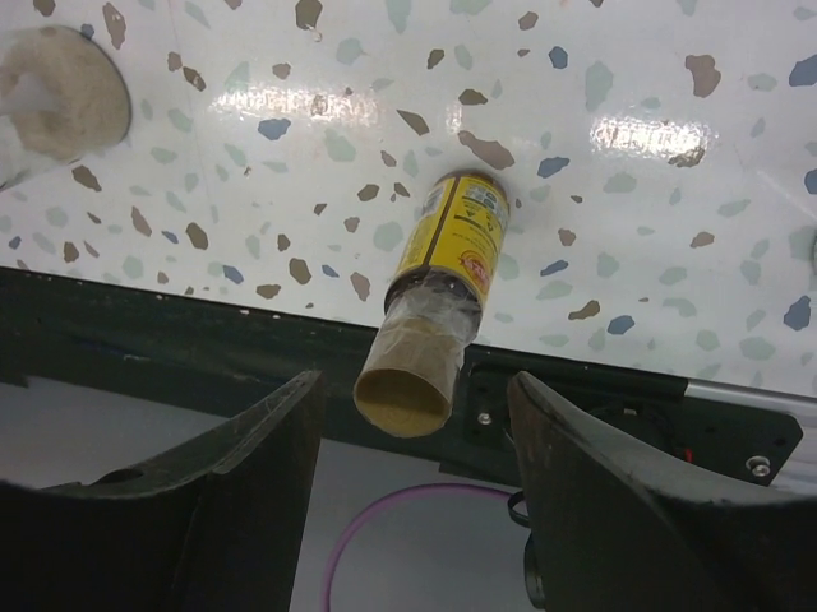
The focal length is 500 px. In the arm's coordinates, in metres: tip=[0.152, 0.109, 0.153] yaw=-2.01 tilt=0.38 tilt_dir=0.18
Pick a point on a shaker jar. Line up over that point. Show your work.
Shaker jar: pixel (64, 94)
Going straight down, the gripper lands at: (413, 374)
Offset right in the image ≈ -0.200 m
Offset up in the image ≈ 0.055 m
Image right, in the arm's axes = (cos(yaw), sin(yaw)) = (cos(-2.01), sin(-2.01)) = (-0.425, -0.905)
Image up, in the arm's axes = (-sin(yaw), cos(yaw)) = (0.905, -0.425)
Move = offset right * image right + offset up * image up = -0.200 * (-0.425, -0.905) + 0.055 * (0.905, -0.425) = (0.135, 0.158) m
Target = tip + move = (0.152, 0.109) + (0.135, 0.158) = (0.287, 0.267) m
Distance to move = sqrt(0.135^2 + 0.158^2) = 0.208 m
Already lined up (within 0.02 m)? 0.208 >= 0.02, so no
